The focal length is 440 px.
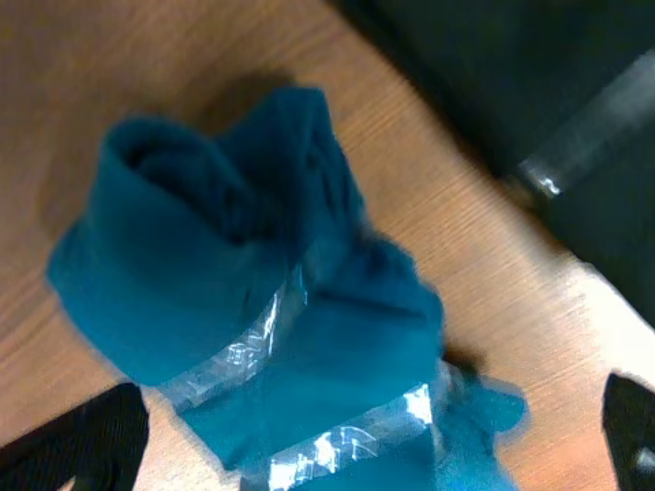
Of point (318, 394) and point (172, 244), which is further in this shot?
point (318, 394)

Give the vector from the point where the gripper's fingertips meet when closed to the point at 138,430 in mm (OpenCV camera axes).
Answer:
(-46, 5, 2)

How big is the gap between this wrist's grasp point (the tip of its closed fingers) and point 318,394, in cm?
6.8

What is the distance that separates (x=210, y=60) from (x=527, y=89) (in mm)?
134

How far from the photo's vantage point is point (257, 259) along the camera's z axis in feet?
0.467

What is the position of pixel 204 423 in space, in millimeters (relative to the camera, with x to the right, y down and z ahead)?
(-49, 71, 180)

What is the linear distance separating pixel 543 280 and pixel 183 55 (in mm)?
194

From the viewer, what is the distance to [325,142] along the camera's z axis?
0.558 feet

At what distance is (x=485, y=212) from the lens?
198 millimetres

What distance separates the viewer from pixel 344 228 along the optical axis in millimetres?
166

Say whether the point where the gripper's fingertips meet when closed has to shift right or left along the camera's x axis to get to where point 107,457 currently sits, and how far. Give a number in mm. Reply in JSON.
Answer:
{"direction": "left", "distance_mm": 48}

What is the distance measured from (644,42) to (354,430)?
0.524 ft

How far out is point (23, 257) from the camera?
244 millimetres

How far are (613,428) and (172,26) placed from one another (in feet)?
0.704

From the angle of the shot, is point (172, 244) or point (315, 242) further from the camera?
point (315, 242)

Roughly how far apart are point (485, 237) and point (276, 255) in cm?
10.5

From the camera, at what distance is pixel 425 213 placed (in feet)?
0.663

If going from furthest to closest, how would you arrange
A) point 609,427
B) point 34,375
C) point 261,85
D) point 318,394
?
1. point 34,375
2. point 261,85
3. point 318,394
4. point 609,427

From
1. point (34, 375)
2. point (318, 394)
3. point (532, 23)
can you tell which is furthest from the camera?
point (34, 375)

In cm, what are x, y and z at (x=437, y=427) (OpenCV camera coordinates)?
(4.4, 7.3, 17.5)

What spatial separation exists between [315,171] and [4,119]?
0.167 meters

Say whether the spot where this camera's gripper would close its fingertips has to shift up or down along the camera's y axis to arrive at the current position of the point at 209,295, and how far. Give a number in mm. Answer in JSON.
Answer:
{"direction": "up", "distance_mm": 19}

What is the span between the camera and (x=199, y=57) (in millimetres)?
199

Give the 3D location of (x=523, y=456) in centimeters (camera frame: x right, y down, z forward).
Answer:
(10.5, 11.3, 22.9)

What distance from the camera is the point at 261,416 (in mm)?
167

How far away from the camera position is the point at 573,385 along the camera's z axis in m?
0.213

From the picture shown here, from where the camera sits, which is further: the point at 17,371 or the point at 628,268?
the point at 17,371
